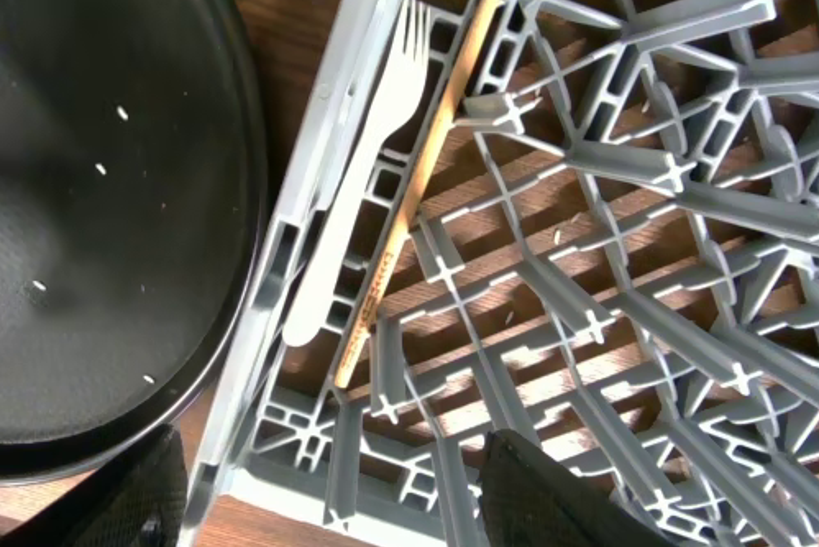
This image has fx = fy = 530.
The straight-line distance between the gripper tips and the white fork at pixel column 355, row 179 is 16 centimetres.
